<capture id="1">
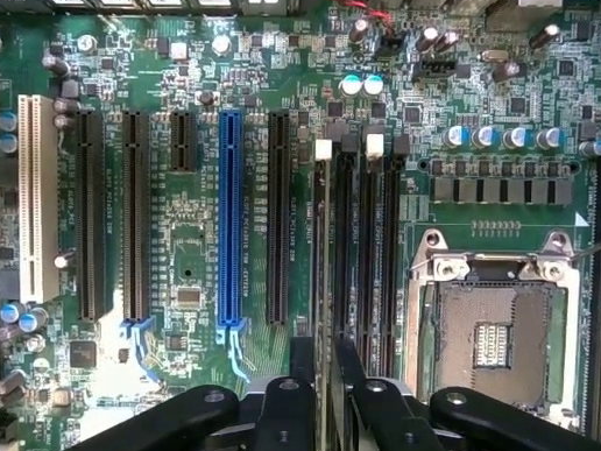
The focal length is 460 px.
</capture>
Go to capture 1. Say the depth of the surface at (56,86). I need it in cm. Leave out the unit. 19.4
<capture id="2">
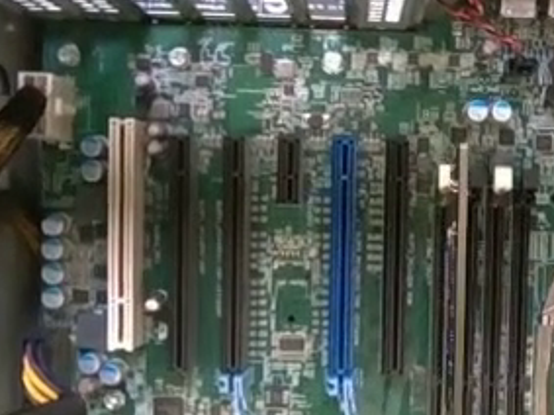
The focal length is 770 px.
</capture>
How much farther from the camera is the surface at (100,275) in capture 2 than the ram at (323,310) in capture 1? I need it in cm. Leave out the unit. 10.5
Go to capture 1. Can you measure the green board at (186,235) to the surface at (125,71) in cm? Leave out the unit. 7.6
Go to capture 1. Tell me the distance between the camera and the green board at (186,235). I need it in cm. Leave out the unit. 20.1
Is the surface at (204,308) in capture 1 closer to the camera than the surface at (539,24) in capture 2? yes
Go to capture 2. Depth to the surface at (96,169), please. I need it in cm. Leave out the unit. 30.1
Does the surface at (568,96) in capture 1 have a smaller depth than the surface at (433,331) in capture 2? yes
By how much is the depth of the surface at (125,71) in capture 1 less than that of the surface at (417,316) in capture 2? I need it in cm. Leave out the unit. 10.2
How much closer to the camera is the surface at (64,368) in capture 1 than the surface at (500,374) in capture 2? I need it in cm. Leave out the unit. 8.8
